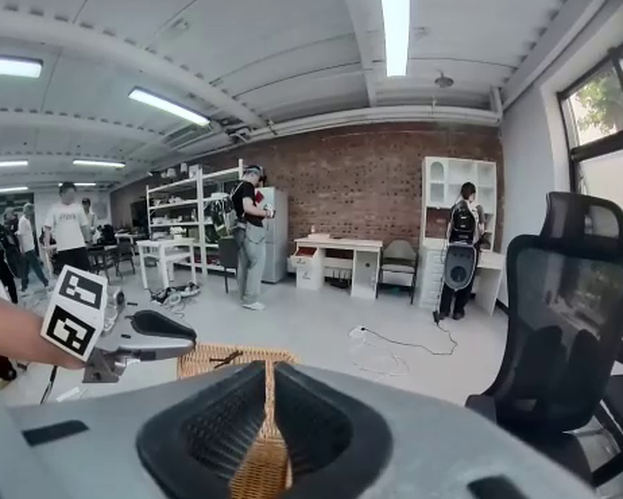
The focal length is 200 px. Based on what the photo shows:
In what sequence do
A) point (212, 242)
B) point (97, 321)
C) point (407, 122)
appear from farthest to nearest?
point (212, 242)
point (407, 122)
point (97, 321)

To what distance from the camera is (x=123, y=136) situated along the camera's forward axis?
2.475m

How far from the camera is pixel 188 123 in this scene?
2.707 metres

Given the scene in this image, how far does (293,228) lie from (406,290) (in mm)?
2111

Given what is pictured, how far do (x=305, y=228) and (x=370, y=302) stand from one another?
160.5 cm

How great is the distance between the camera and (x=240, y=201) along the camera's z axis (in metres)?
2.084

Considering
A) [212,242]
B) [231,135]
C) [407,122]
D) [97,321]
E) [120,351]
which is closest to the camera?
[97,321]

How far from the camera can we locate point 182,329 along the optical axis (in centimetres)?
23.9

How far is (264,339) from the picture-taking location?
1.686 metres

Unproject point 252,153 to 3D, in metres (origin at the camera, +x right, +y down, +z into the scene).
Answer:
(-1.053, -1.844, 3.553)

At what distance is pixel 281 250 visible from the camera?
131.76 inches

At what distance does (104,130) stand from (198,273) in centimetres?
323.6

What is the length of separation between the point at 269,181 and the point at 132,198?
4.565 metres

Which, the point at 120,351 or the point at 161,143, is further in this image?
the point at 161,143

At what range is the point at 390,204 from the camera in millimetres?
3012

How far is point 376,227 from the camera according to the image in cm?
312.0

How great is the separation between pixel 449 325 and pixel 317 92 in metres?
3.400

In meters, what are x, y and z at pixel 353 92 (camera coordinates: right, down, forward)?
(0.686, -2.242, 2.577)

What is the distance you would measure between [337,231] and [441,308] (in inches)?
72.20

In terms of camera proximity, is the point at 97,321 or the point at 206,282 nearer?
the point at 97,321

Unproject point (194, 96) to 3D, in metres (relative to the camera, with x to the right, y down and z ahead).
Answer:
(-1.536, -2.219, 2.203)

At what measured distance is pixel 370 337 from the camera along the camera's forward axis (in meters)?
1.799
